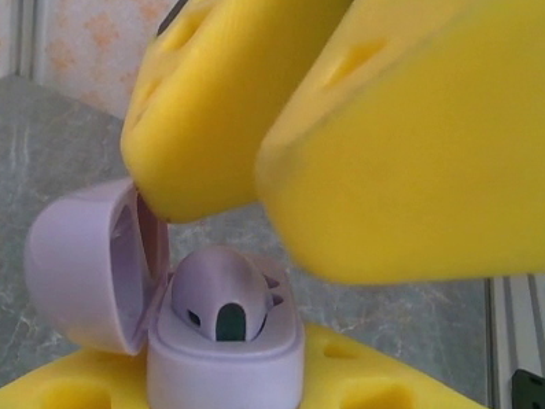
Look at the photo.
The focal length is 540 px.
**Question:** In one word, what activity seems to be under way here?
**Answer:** Grasping

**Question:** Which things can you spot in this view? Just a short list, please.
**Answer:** Open lilac case, lilac earbud, yellow gripper fingers, grey marbled surface

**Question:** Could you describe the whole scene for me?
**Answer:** Chunky yellow gripper fingers reach in from the top and bottom of the view around an open lilac earbud case. A lilac earbud with a dark oval patch sits in the case. Behind it are a grey marbled surface and a pale wall with an orange pattern.

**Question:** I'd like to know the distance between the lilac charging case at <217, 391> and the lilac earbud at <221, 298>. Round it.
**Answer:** approximately 1 cm

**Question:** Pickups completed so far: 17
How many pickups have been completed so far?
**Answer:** 17 pickups

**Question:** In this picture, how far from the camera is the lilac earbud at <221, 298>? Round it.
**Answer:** approximately 7 cm

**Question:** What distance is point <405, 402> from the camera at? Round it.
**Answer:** approximately 7 cm

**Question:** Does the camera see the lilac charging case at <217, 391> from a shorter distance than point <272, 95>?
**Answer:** yep

